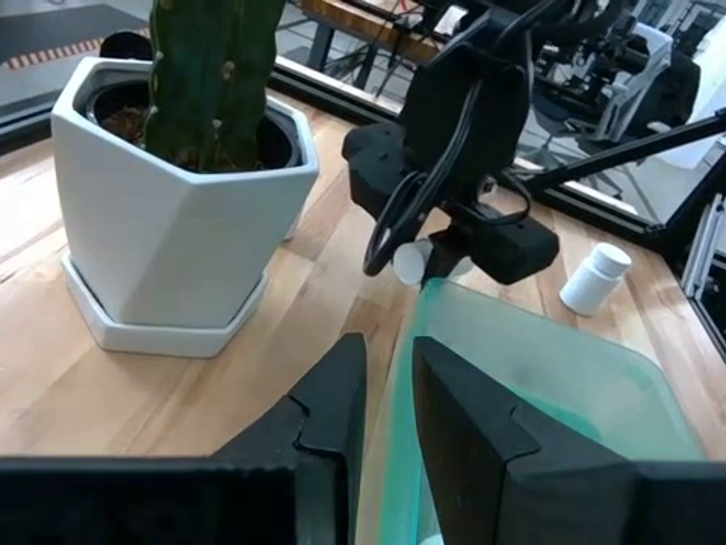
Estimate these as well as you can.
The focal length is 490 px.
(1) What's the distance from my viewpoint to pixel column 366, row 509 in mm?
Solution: 269 mm
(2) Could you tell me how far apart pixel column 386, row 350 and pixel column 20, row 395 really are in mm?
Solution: 235 mm
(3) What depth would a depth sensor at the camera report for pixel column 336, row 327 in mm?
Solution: 378 mm
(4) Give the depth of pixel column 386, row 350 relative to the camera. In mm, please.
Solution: 377 mm
